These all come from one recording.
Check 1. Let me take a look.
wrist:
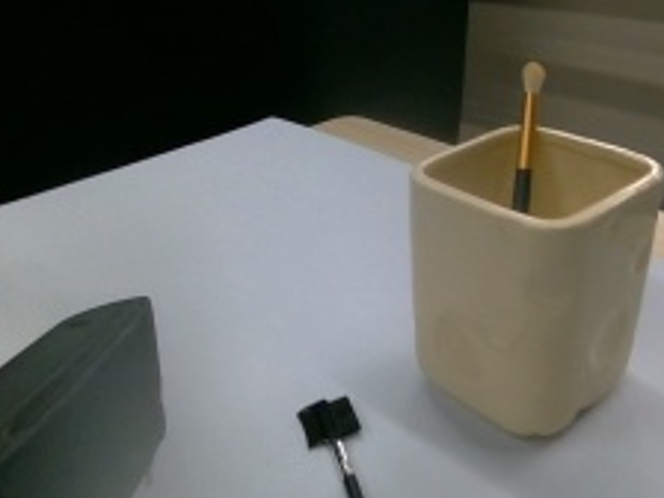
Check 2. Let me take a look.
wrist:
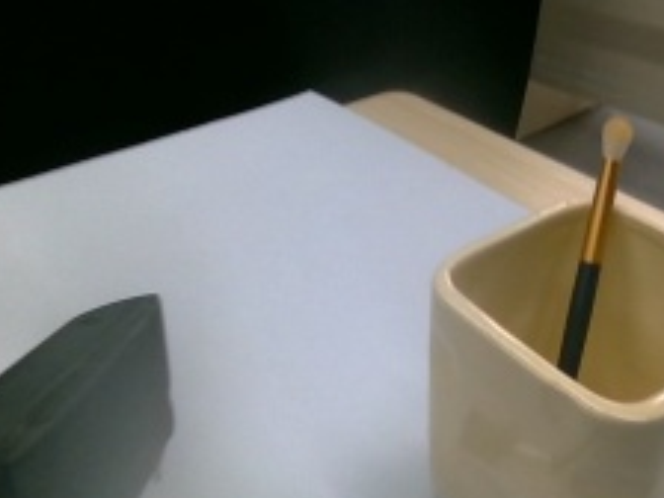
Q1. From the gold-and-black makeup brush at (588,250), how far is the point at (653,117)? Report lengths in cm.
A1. Roughly 142.8 centimetres.

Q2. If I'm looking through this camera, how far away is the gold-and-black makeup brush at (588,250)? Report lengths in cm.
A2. It's 21.1 centimetres away.

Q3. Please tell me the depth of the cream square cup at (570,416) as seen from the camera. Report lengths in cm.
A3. Roughly 15.1 centimetres.

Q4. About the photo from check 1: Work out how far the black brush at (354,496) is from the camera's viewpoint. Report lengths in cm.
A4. I'd say 25.4 centimetres.

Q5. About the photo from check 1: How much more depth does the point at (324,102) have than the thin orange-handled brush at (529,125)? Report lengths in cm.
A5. Around 92.0 centimetres deeper.

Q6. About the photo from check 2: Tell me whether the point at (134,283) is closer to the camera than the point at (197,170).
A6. Yes

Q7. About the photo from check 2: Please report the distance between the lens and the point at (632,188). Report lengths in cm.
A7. It's roughly 165.1 centimetres from the lens.

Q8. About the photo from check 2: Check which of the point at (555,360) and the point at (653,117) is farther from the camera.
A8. It's the point at (653,117).

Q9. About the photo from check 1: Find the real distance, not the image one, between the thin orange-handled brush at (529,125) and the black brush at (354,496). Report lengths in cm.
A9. roughly 17.9 centimetres

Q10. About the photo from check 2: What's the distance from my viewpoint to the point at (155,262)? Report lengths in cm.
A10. Depth: 40.3 centimetres.

